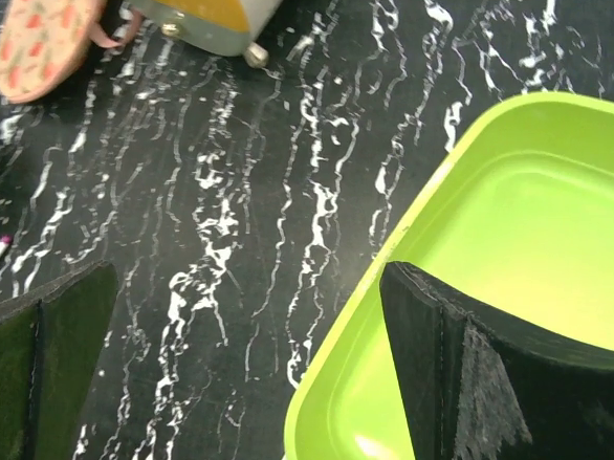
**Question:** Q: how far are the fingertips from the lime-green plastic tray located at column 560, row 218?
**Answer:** 33.5 cm

